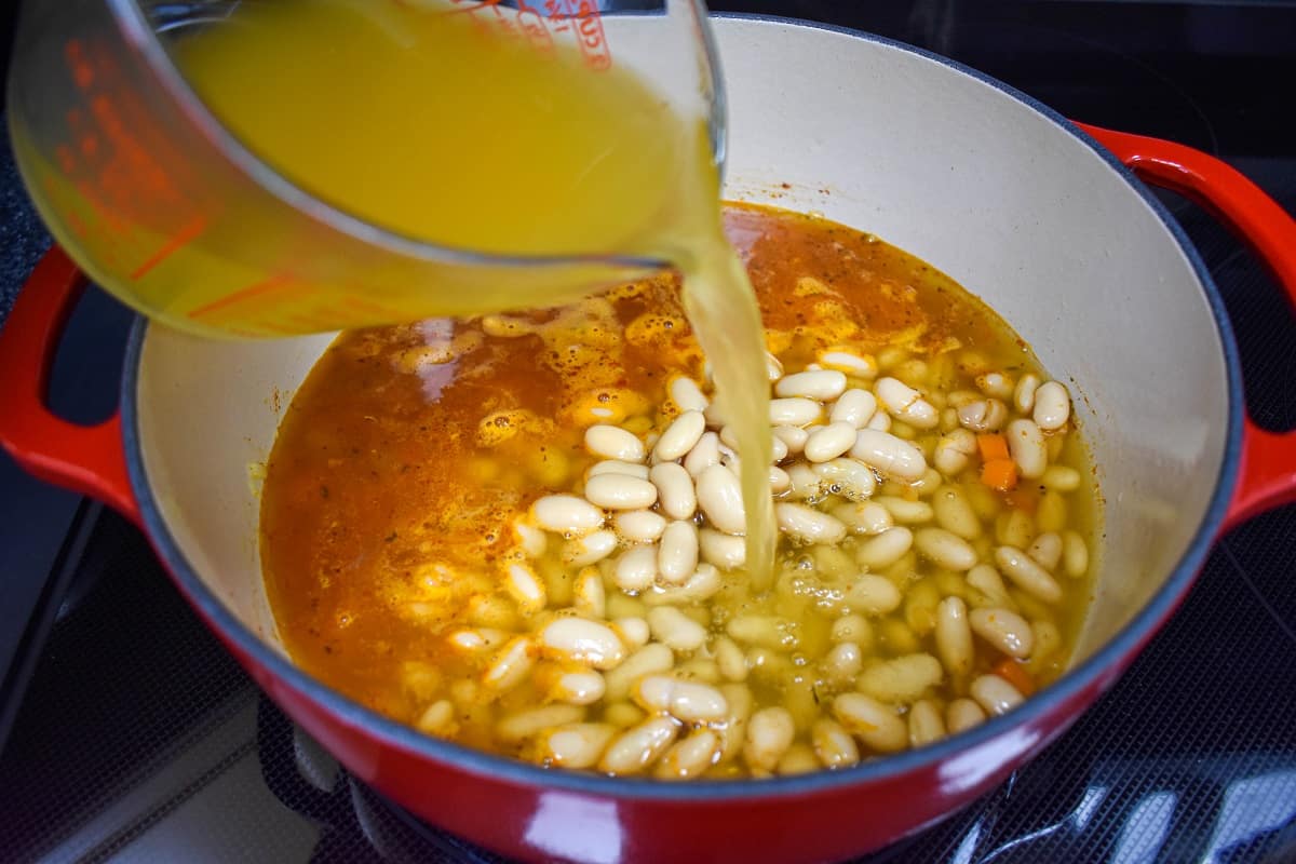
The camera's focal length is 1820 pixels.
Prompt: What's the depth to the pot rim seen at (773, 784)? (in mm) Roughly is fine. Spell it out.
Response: three hundred seventy-nine millimetres

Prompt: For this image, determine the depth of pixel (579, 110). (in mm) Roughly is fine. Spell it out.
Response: four hundred ninety-nine millimetres

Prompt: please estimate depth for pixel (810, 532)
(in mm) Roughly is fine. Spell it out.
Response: five hundred twenty-six millimetres

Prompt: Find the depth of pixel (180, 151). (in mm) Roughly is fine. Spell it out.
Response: four hundred fifteen millimetres

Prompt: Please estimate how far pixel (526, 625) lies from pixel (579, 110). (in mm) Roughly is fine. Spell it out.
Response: one hundred forty-four millimetres

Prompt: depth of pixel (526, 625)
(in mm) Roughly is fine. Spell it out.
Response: five hundred nine millimetres

